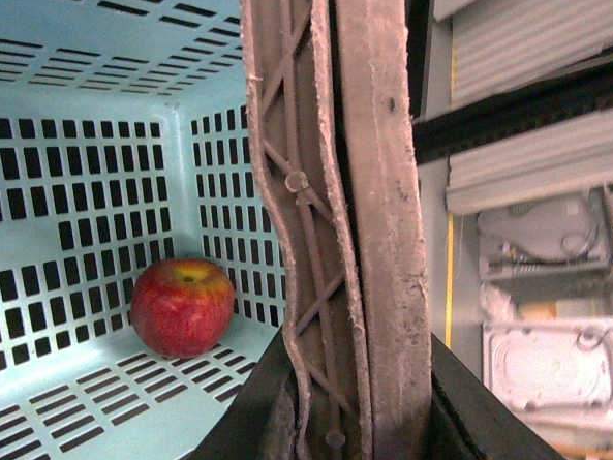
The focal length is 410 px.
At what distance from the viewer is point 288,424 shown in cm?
6.8

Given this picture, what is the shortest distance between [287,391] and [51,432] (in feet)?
0.831

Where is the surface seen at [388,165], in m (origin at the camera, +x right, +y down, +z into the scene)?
(0.014, -0.011, 0.072)

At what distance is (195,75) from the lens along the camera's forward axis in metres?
0.283

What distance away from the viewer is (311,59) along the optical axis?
74 millimetres

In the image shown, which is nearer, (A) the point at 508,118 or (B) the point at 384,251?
(B) the point at 384,251

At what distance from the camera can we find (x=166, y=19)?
210mm

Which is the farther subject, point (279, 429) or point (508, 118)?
point (508, 118)

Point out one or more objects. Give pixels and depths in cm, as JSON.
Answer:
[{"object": "turquoise basket", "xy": [73, 188], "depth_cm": 30.4}, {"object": "red apple", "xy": [184, 308], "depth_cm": 29.4}]

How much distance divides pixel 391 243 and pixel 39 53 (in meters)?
0.241

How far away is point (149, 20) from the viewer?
0.209 m

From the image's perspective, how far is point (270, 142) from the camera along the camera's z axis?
0.078 meters

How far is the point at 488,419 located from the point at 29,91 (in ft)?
1.044

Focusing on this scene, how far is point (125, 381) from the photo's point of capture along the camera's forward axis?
0.287 m

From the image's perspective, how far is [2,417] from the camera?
261 millimetres

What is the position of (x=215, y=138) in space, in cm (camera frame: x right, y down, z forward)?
(-7.2, -7.3, 32.9)

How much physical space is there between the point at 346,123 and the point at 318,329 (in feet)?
0.123

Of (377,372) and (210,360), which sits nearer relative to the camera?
(377,372)
